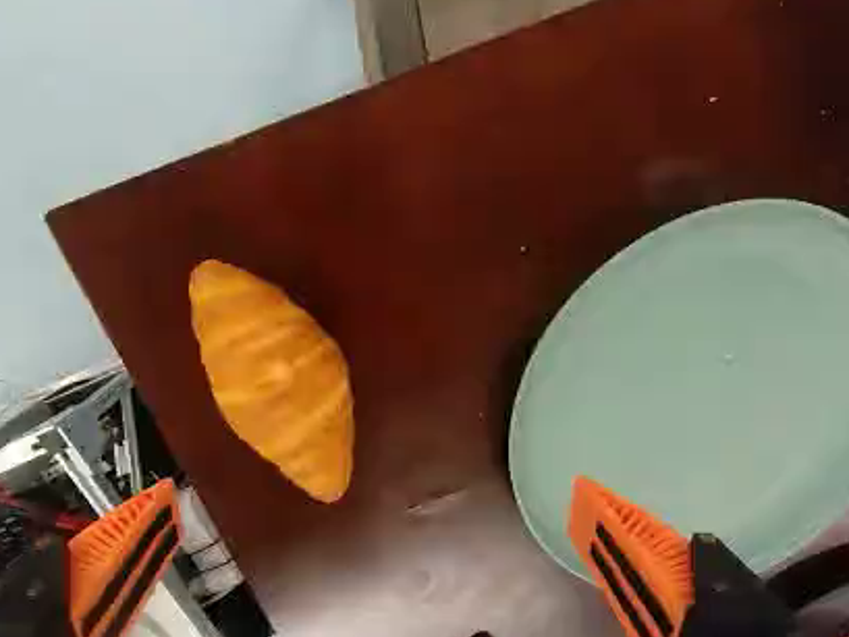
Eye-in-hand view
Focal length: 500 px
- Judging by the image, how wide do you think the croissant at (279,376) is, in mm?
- About 67 mm, judging by the image.
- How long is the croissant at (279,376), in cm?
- 12.1 cm.
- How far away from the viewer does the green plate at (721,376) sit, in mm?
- 305 mm from the camera.
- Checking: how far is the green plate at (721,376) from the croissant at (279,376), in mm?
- Just about 269 mm.
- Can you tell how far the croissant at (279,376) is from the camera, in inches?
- It's about 9.5 in away.
